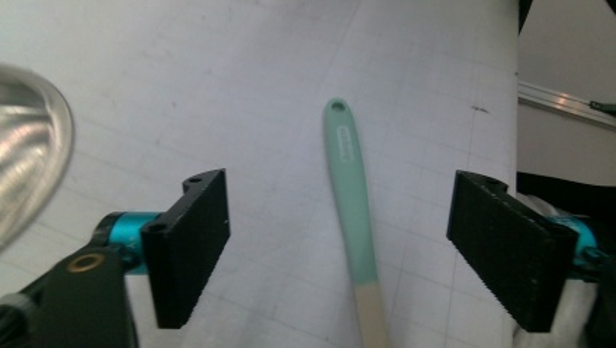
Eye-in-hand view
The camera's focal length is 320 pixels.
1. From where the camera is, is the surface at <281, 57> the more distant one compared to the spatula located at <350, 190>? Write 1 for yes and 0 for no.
1
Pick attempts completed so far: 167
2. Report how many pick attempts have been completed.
167 pick attempts have been completed.
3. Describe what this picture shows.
A utensil with a green handle and a cream lower part lies on a pale, lined surface between two black gripper fingers, with part of a shiny metal item at the left edge.
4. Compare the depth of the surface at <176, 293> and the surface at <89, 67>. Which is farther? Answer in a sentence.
The more distant is the surface at <89, 67>.
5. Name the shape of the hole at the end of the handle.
Round
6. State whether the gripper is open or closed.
The gripper is open.
